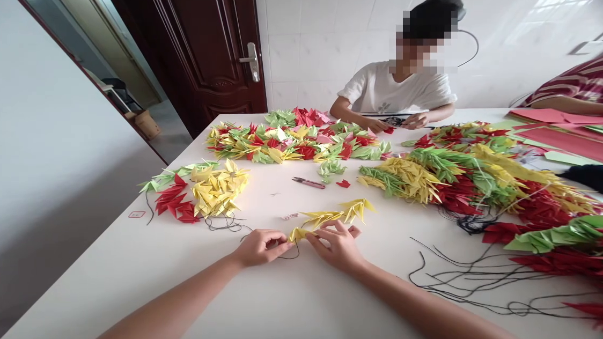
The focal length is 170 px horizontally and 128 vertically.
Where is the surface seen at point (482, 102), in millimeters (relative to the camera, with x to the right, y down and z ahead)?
(1692, -836, 1914)

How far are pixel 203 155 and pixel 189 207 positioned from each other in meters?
0.34

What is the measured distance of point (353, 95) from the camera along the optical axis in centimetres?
97.1

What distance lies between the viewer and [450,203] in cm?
45.9

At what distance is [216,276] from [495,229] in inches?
23.71

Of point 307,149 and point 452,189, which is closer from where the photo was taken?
point 452,189

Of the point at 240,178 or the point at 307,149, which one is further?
the point at 307,149

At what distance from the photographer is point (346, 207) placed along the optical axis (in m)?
0.43

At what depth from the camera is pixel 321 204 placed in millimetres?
454

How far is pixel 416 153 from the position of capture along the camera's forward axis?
20.74 inches

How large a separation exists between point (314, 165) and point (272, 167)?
0.477ft

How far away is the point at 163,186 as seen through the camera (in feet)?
1.61

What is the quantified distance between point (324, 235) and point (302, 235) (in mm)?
59

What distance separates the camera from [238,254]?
0.28 metres

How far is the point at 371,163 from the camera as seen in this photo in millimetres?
589

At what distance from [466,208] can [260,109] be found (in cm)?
188.0

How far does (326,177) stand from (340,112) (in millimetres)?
611

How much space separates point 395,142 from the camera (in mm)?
801

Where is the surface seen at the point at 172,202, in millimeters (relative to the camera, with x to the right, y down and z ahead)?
(-344, 115, 404)

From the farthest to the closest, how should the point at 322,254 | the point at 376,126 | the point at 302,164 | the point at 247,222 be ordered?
the point at 376,126 > the point at 302,164 > the point at 247,222 > the point at 322,254

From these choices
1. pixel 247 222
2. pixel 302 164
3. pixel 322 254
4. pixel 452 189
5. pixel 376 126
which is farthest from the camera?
pixel 376 126

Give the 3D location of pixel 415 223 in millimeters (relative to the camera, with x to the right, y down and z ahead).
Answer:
(264, 172, 428)

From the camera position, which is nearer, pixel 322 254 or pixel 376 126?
pixel 322 254
